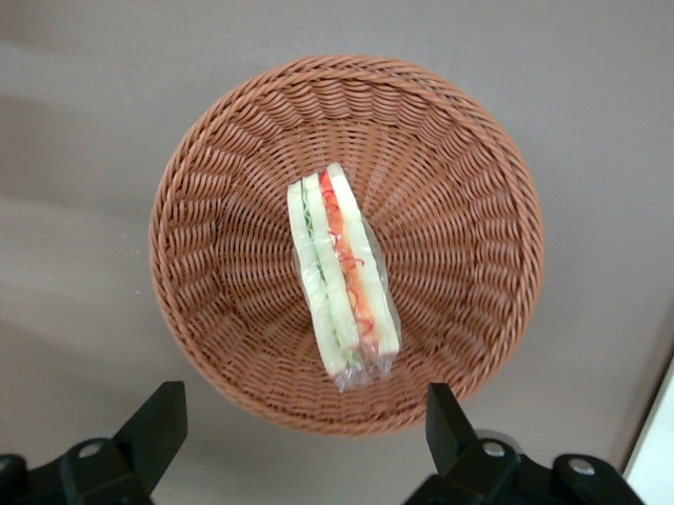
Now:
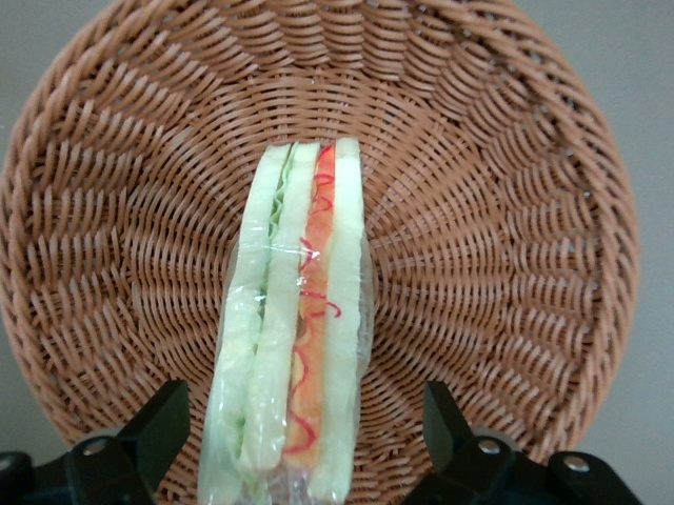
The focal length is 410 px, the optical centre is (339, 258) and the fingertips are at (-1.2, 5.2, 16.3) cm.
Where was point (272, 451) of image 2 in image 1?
[355, 338]
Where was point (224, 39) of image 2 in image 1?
[262, 119]
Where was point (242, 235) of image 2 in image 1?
[295, 241]
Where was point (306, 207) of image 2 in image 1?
[324, 213]
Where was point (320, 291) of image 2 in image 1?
[349, 255]
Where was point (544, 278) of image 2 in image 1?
[494, 243]
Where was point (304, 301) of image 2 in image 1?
[343, 263]
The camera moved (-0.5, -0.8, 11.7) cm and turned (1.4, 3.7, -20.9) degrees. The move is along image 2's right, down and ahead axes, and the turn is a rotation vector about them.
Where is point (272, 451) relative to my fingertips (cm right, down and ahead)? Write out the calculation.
Match in image 1: (355, 338)
Lens distortion: small
Without the rotation = (355, 338) rotated by (-1.4, -3.7, 20.9) degrees = (297, 344)
Parallax in y = 344 − 451 = -107 px
Pixels from centre = 344 − 258 = 86 px
Depth = (focal length × move down − pixels from centre × move ahead) / parallax = (410 × (-0.8) − 86 × 11.7) / (-107) = (-328 − 1006.2) / (-107) = -1334.2 / (-107) = 12.5 cm
Right of the camera = (x − centre x) × depth / focal length = (272 − 339) × 12.5 / 410 = -2.0 cm
Down from the camera = (y − centre y) × depth / focal length = (451 − 258) × 12.5 / 410 = 5.9 cm
Offset = (right, down, depth) − fingertips = (-2.0, 5.9, 12.5) − (-1.2, 5.2, 16.3) = (-0.8, 0.7, -3.8) cm
Between the fingers? maybe
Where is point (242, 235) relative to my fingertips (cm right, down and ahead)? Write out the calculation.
Match in image 1: (295, 241)
Lens distortion: small
Without the rotation = (295, 241) rotated by (-1.4, -3.7, 20.9) degrees = (276, 231)
Parallax in x = 276 − 242 = 34 px
Pixels from centre = 276 − 339 = -63 px
Depth = (focal length × move right − pixels from centre × move ahead) / parallax = (410 × (-0.5) − (-63) × 11.7) / 34 = (-205 − (-737.1)) / 34 = 532.1 / 34 = 15.7 cm
Right of the camera = (x − centre x) × depth / focal length = (242 − 339) × 15.7 / 410 = -3.7 cm
Down from the camera = (y − centre y) × depth / focal length = (235 − 258) × 15.7 / 410 = -0.9 cm
Offset = (right, down, depth) − fingertips = (-3.7, -0.9, 15.7) − (-1.2, 5.2, 16.3) = (-2.5, -6.1, -0.6) cm
Between the fingers? no
